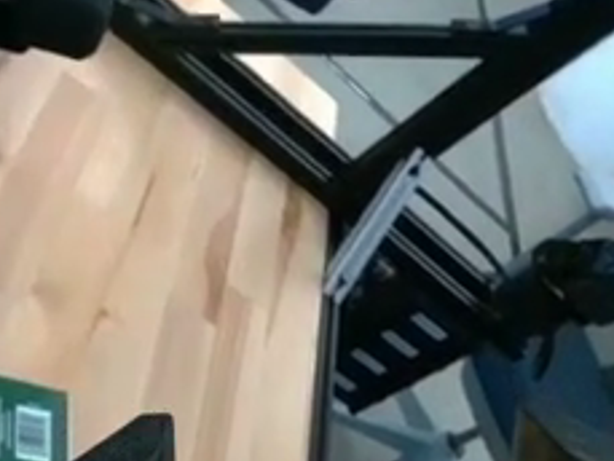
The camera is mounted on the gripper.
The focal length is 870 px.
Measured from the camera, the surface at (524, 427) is 0.104 m away.
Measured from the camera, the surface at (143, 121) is 0.685 m away.
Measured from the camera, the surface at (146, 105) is 0.700 m away.
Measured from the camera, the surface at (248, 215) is 0.721 m away.
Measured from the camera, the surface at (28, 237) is 0.532 m away.
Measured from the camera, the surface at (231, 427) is 0.572 m away.
